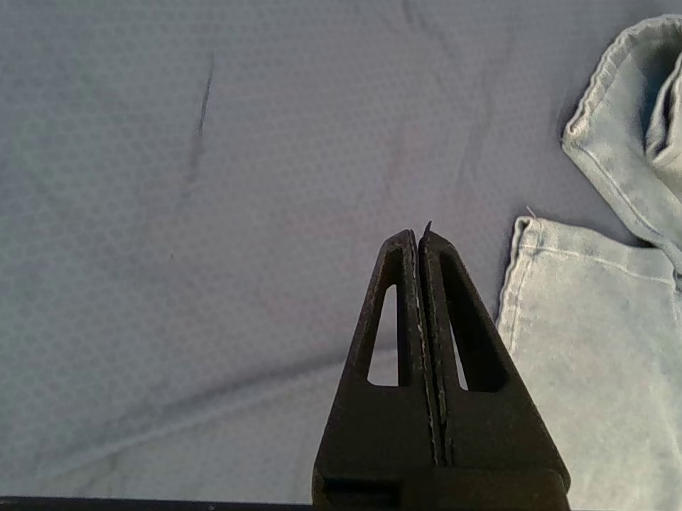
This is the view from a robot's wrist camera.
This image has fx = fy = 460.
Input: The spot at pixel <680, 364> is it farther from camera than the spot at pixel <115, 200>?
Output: Yes.
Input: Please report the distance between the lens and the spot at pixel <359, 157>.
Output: 30.4cm.
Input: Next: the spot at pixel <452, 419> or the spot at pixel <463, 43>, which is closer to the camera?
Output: The spot at pixel <452, 419>.
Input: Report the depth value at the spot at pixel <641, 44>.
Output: 37.6cm.
